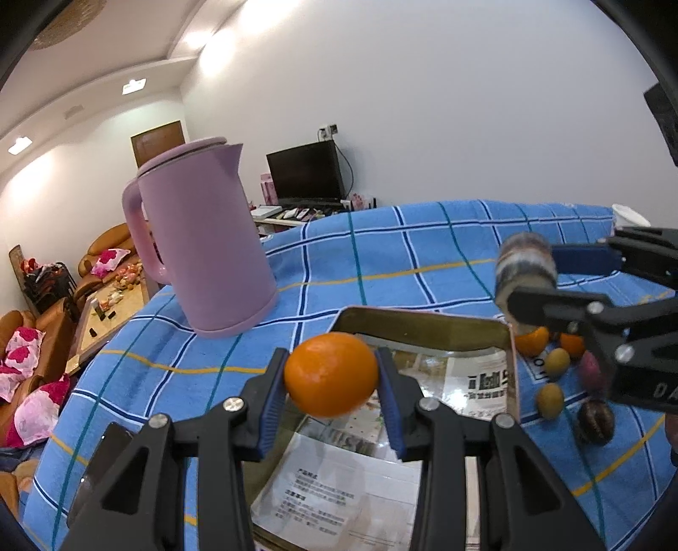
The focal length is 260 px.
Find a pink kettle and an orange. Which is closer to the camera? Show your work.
Pink kettle: at (189, 190), depth ≈ 21.9 cm
Orange: at (330, 375), depth ≈ 9.1 cm
Compare the depths: 9.1 < 21.9
Closer: orange
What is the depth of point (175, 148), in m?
0.20
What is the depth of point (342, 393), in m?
0.09
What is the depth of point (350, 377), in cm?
9.2
